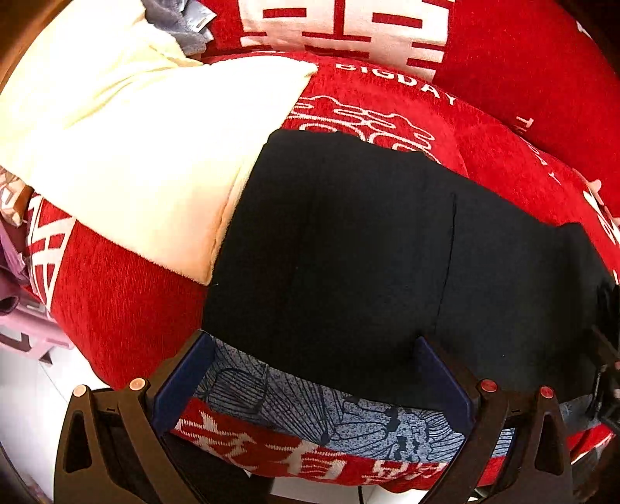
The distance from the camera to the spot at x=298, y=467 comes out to 12.1 centimeters.
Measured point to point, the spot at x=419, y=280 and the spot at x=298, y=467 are 14.6 centimeters apart.
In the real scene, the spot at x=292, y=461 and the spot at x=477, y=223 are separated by 19.6 centimeters, point to point.
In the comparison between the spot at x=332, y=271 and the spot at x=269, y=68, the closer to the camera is the spot at x=332, y=271.
